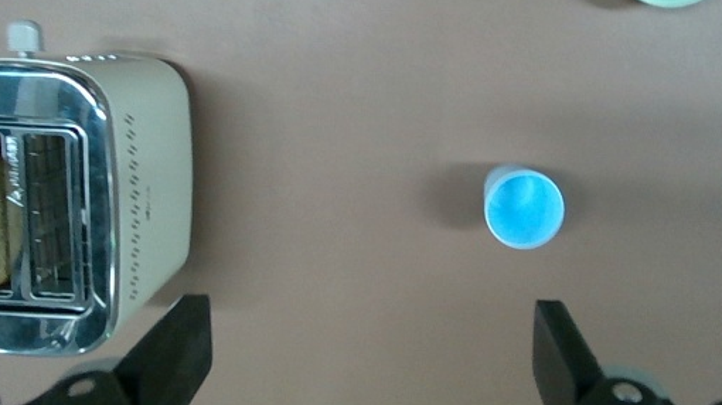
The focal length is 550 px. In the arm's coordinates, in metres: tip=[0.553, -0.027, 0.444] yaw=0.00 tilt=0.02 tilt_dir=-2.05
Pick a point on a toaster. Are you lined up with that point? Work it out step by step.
Toaster: at (87, 129)
Where the gripper would land: (403, 134)
Error right in the picture ≈ -0.247 m
Error up in the picture ≈ 0.032 m
Picture right, in the arm's axes = (cos(yaw), sin(yaw)) = (cos(0.00), sin(0.00)) = (1.000, 0.000)
Picture up, in the arm's axes = (-sin(yaw), cos(yaw)) = (0.000, 1.000)
Move = error right * picture right + error up * picture up = -0.247 * (1.000, 0.000) + 0.032 * (0.000, 1.000) = (-0.247, 0.032) m
New position = tip + move = (0.553, -0.027) + (-0.247, 0.032) = (0.306, 0.005) m
Distance to move = sqrt((-0.247)^2 + 0.032^2) = 0.249 m
Lined up (within 0.02 m)? 0.249 >= 0.02, so no
